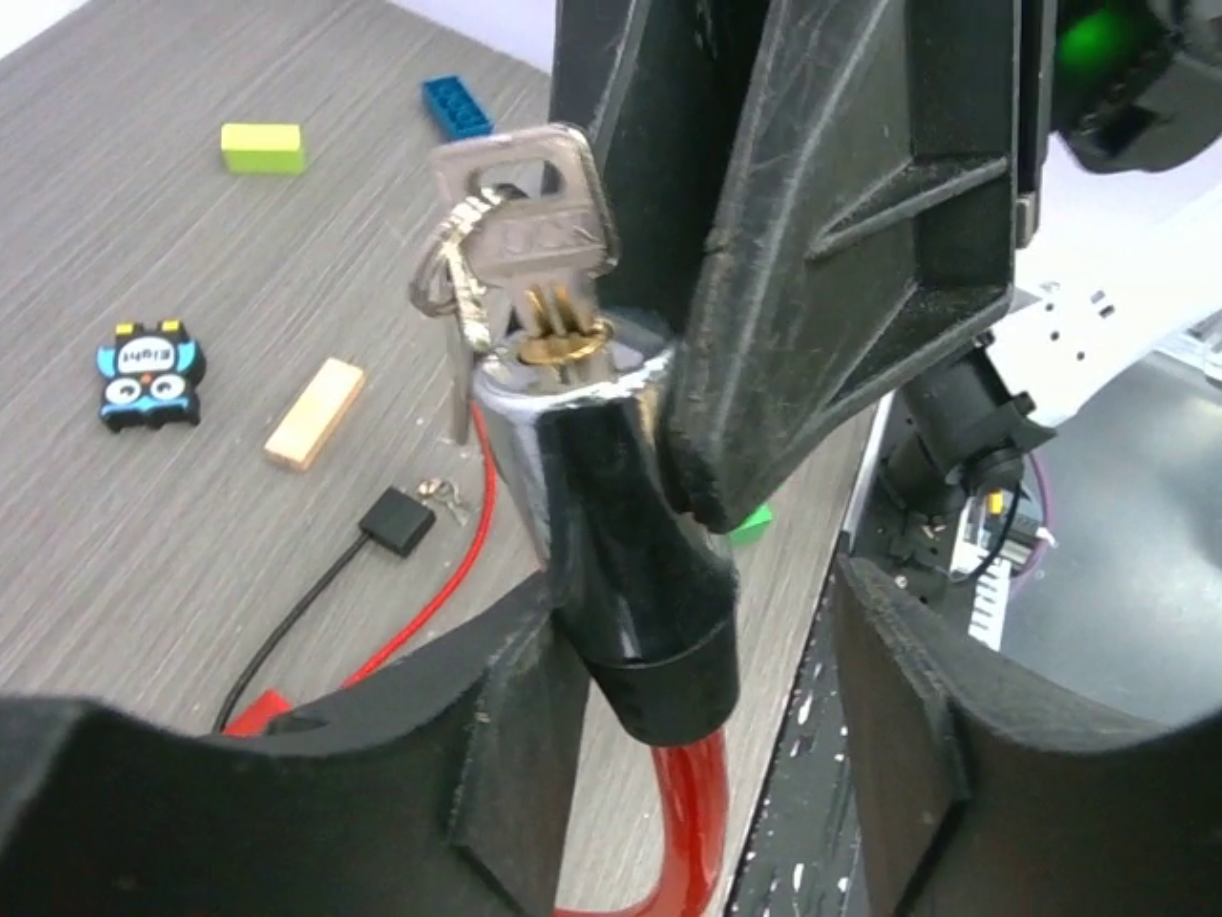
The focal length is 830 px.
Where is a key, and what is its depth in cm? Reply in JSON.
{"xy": [543, 247], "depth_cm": 8.7}
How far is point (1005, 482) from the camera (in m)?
0.503
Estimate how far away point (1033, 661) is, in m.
0.569
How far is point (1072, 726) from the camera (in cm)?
6.8
